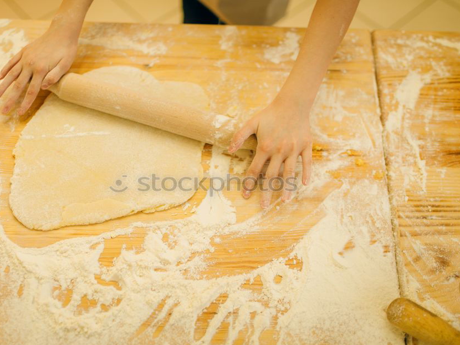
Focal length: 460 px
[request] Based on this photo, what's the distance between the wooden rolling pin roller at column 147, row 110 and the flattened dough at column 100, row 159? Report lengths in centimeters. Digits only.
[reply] 9.6
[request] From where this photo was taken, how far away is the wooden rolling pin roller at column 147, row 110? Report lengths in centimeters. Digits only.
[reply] 64.4
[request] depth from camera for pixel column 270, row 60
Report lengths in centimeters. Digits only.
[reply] 72.7
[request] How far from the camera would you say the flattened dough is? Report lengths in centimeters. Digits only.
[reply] 64.2
